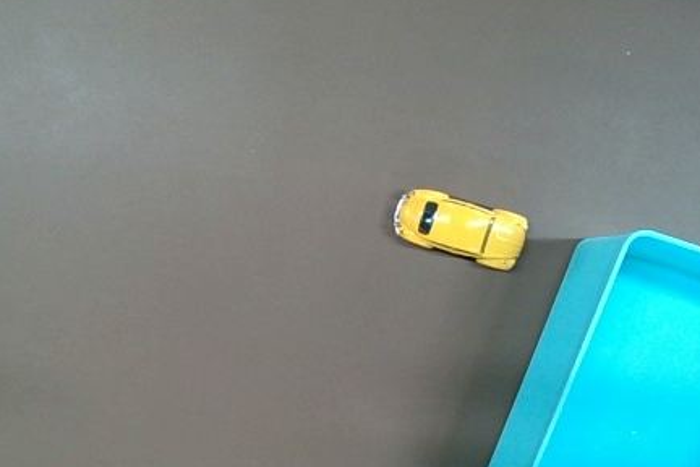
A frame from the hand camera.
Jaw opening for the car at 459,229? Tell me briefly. From the image, the width of the car at 459,229 is estimated at 4 cm.
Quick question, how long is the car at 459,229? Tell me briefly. The span of the car at 459,229 along its longest direction is 11 cm.
